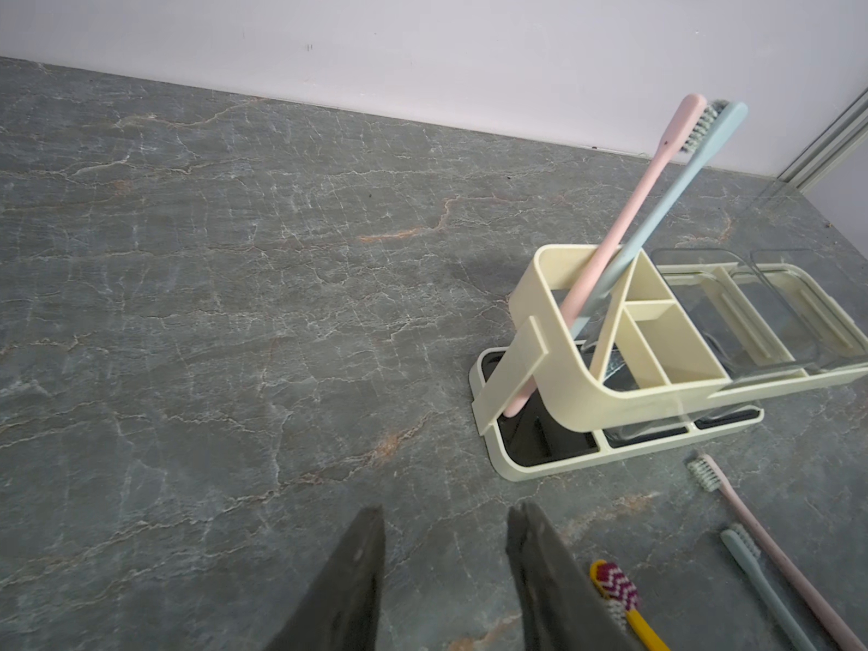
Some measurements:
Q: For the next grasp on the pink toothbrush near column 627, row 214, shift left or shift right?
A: Right.
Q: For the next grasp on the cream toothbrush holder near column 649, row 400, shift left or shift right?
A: Right.
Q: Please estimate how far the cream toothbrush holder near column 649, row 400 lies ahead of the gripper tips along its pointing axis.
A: 0.059 m.
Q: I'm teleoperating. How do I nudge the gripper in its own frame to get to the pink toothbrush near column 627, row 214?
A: 0.092 m right, 0.049 m up, 0.122 m forward.
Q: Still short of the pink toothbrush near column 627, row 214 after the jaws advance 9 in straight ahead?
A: No.
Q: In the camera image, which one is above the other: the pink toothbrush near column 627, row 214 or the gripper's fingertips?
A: The pink toothbrush near column 627, row 214.
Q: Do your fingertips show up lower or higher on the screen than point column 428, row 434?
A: Lower.
